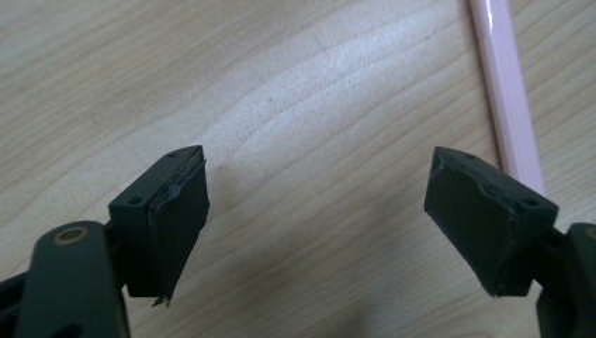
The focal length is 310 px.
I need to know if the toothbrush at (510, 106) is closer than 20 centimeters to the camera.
Yes.

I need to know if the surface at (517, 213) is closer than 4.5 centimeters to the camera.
No.

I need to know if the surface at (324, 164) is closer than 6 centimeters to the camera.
No.

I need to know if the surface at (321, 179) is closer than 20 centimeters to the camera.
Yes.

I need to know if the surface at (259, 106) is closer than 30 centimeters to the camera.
Yes.

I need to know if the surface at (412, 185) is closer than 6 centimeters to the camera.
No.

